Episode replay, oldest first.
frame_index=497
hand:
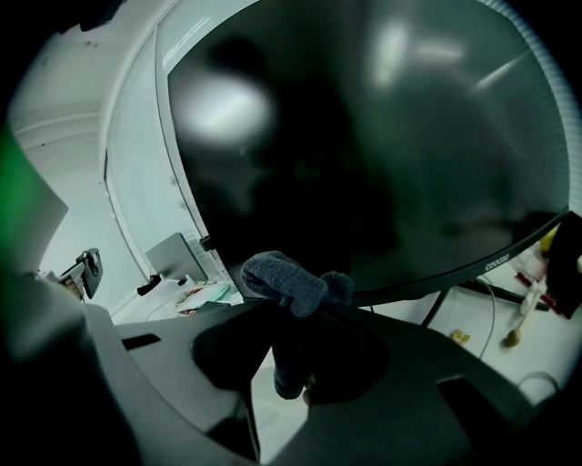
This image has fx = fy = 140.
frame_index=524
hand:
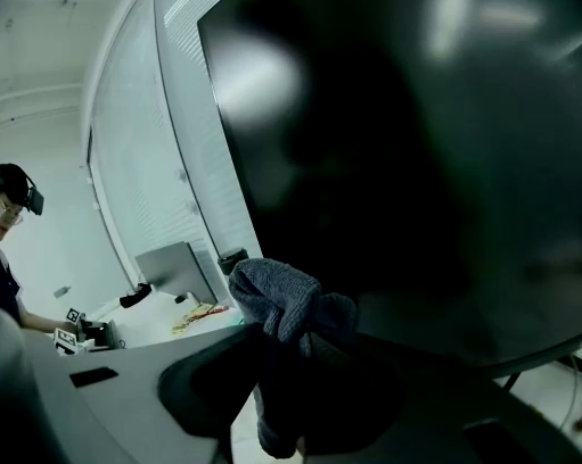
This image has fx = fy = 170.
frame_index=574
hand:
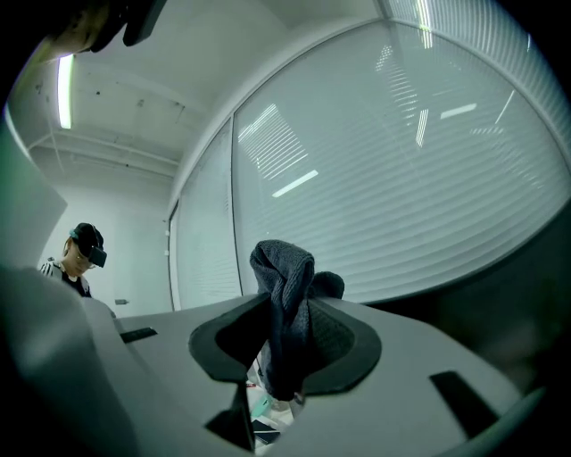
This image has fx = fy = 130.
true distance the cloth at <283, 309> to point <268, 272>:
0.031 meters
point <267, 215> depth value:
0.495 meters
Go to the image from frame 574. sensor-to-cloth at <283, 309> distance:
0.090 meters
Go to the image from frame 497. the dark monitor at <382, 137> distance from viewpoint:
0.078 meters
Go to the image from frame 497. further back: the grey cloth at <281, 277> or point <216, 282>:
point <216, 282>
